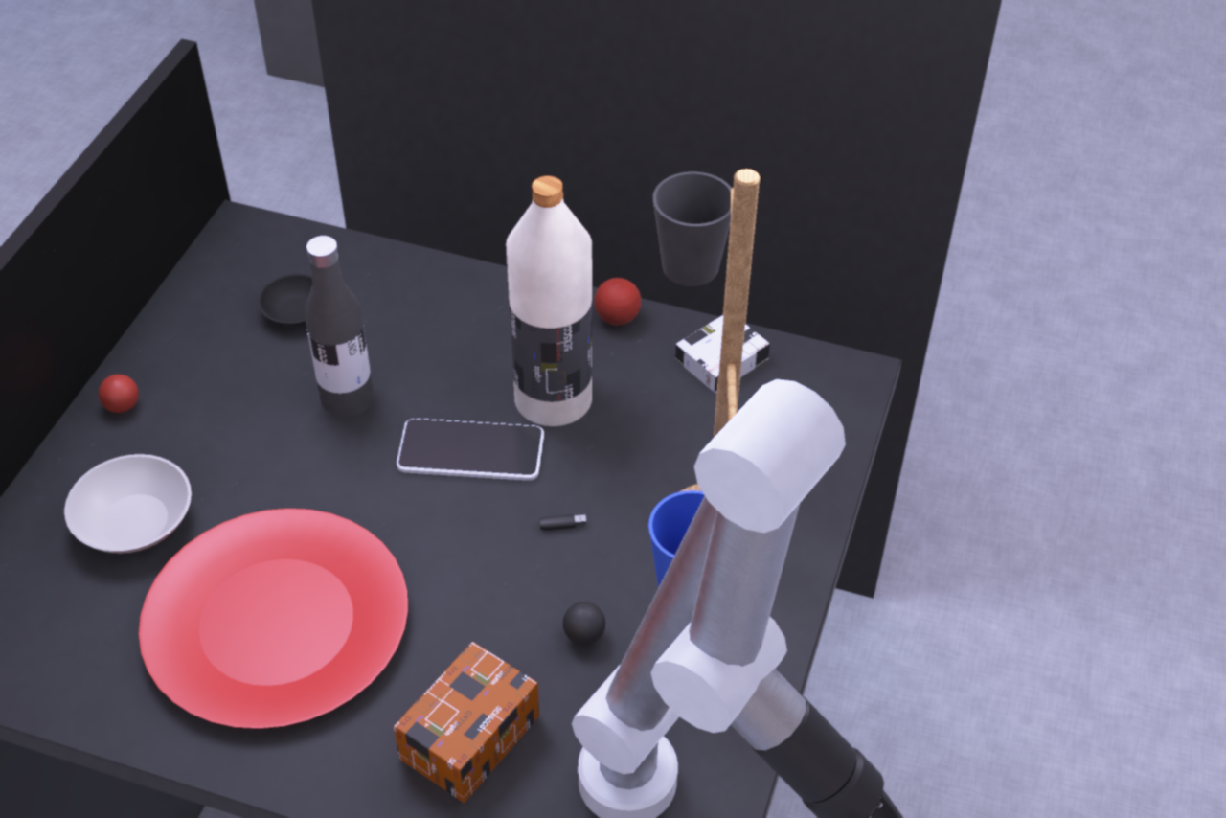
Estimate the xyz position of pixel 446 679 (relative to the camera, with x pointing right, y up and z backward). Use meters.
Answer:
(-0.156, -0.254, -1.539)

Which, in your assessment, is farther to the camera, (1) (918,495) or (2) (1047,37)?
(2) (1047,37)

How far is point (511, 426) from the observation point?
1821 millimetres

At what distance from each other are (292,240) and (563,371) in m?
0.47

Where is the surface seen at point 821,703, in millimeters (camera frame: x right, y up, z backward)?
(335, -473, -2634)

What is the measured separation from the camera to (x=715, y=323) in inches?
75.02

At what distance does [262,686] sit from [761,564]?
2.216 ft

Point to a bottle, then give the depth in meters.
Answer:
(336,335), 1.745 meters

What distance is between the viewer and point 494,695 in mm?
1527

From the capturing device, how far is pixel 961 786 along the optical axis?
2536mm

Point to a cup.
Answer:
(692, 242)

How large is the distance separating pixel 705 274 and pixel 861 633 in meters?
1.24

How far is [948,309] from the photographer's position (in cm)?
324.4

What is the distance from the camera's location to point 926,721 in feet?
8.57

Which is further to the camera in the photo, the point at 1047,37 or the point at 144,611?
the point at 1047,37

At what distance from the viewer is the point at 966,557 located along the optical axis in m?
2.83

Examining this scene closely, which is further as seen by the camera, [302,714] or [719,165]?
[719,165]

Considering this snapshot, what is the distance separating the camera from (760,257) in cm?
230.2

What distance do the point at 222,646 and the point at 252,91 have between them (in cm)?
232.1
